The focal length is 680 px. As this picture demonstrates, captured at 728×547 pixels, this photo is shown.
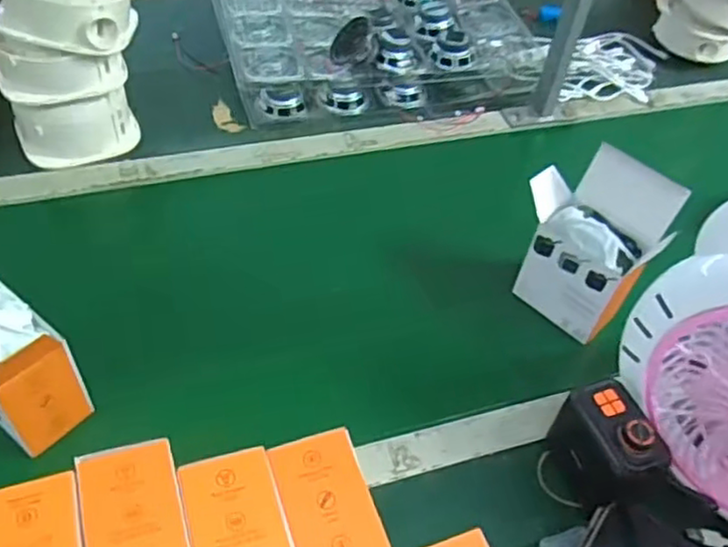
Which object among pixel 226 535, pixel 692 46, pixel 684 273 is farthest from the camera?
pixel 692 46

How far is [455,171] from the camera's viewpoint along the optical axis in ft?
3.225

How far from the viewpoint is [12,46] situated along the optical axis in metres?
0.723

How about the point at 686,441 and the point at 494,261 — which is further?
the point at 494,261

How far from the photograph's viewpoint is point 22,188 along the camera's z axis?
2.592 ft

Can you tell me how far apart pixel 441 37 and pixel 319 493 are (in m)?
0.700

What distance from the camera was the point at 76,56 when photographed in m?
0.731

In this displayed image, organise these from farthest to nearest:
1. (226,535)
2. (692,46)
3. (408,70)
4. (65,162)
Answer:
(692,46)
(408,70)
(65,162)
(226,535)

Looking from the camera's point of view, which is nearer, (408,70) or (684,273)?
(684,273)

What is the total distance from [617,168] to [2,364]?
56.5cm

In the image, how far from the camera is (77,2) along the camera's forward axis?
2.305 feet

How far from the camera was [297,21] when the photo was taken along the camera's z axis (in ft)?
3.289

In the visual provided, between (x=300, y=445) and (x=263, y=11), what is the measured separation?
2.414 feet

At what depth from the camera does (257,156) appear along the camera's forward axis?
0.854 m

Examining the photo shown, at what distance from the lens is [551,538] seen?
21.74 inches

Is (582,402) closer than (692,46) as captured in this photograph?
Yes

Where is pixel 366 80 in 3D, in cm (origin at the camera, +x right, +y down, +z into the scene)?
(0.4, -26.4, 93.1)

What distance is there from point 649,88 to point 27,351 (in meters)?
0.922

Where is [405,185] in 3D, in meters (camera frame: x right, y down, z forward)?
(0.060, -0.127, 0.982)

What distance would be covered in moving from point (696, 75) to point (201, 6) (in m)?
0.792

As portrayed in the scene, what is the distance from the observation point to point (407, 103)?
3.135 feet

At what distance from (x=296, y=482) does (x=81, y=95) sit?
1.749 feet

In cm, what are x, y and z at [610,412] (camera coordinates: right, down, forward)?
(20.2, 11.4, 55.2)
